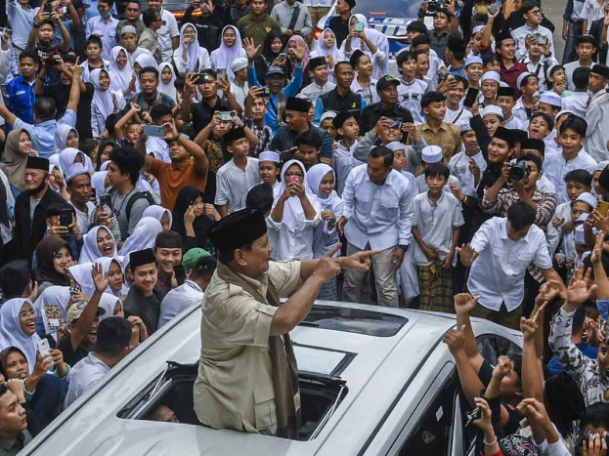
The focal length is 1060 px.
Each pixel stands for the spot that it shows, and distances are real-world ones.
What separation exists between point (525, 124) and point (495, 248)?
3.31 metres

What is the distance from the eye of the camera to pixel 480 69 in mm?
12028

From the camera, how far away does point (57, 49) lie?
12.5 meters

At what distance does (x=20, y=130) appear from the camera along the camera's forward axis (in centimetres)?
1003

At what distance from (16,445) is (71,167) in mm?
4112

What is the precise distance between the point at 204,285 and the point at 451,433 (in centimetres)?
308

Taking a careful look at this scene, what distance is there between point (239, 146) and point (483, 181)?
86.3 inches

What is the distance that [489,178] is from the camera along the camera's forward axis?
9238mm

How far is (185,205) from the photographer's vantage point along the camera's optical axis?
29.0 ft

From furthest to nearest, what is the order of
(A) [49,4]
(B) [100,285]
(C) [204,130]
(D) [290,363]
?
(A) [49,4] → (C) [204,130] → (B) [100,285] → (D) [290,363]

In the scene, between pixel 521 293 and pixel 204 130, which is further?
pixel 204 130

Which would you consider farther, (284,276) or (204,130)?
(204,130)

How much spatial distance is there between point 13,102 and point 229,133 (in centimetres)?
371

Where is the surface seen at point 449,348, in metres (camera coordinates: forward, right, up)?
(4.63, 0.63, -0.52)

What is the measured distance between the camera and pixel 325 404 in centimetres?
466

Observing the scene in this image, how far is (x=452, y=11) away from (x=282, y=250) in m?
6.42

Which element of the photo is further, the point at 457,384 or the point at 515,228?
the point at 515,228

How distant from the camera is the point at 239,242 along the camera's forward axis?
14.7 ft

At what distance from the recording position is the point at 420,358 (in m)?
4.58

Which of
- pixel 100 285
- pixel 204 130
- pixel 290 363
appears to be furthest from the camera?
pixel 204 130

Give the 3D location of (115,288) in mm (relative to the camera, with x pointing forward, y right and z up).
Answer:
(7677, -1364, -438)

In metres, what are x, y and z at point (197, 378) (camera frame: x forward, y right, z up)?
(4.55, -0.46, -0.65)

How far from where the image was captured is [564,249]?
30.0ft
